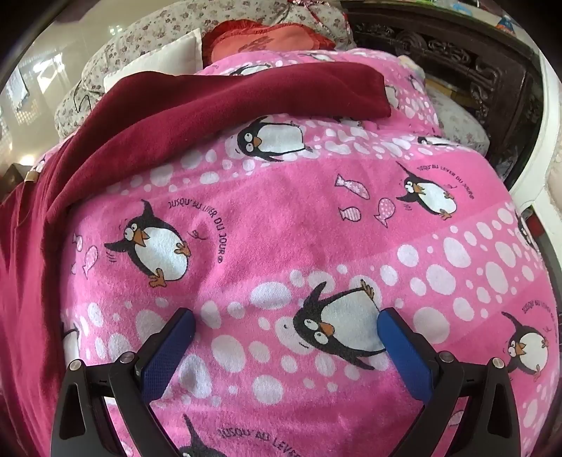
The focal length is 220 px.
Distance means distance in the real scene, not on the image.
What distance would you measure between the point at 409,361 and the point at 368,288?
0.049 metres

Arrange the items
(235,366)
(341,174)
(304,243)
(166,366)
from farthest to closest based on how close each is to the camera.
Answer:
(341,174) → (304,243) → (235,366) → (166,366)

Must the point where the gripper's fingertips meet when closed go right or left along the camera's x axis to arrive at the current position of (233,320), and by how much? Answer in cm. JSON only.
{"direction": "left", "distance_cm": 2.4}

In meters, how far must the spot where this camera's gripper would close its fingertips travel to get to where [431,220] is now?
0.125

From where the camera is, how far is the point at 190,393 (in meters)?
0.081

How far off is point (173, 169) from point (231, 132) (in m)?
0.050

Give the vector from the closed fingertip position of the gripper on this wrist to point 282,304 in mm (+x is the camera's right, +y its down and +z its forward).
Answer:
(-1, -10, -25)

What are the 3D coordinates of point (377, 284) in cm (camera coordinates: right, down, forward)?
(5.3, 1.9, 11.2)

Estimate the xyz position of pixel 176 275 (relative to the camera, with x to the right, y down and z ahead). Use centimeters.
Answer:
(-5.4, 1.3, 10.2)

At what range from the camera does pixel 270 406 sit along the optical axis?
0.081 metres

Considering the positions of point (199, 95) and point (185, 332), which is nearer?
point (185, 332)

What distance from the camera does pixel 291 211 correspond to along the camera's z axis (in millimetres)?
124

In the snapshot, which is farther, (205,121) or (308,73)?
(308,73)

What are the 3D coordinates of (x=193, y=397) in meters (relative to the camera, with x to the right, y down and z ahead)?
(-0.043, 0.071, 0.081)

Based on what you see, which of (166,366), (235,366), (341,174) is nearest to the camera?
(166,366)

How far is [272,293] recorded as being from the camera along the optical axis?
105mm

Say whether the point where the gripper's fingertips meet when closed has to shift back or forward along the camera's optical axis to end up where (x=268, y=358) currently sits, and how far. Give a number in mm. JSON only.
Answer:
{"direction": "back", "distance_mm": 37}

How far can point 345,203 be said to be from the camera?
0.132m

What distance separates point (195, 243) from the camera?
109mm

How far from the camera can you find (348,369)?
3.60 inches

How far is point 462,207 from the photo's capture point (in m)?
0.137

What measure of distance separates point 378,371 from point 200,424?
0.298 feet

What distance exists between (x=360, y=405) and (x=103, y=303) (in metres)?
0.142

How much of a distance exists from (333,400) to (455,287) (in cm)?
10.1

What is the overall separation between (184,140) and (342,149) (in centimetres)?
11.9

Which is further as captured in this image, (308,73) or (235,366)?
(308,73)

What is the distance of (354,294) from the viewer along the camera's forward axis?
0.108m
